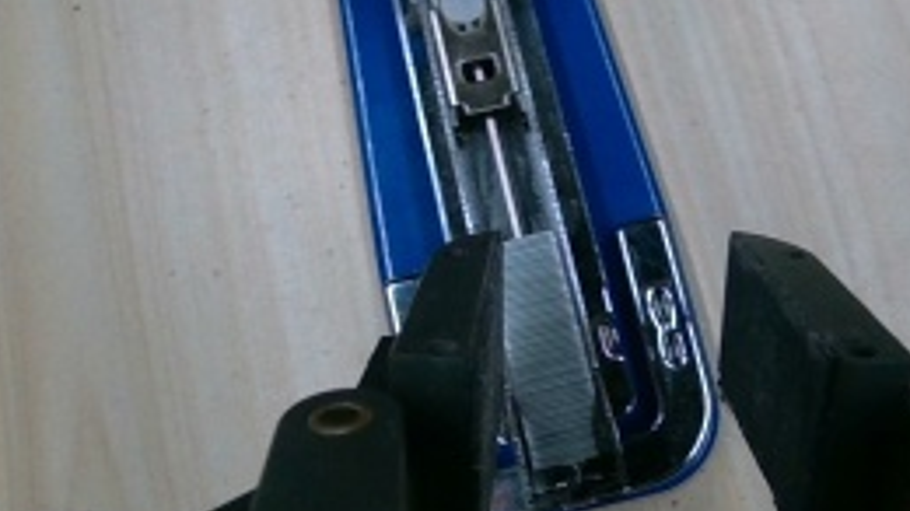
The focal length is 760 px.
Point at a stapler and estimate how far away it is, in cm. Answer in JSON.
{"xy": [502, 141], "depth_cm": 13.4}
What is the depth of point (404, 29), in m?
0.144
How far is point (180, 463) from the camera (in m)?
0.151
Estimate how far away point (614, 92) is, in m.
0.149
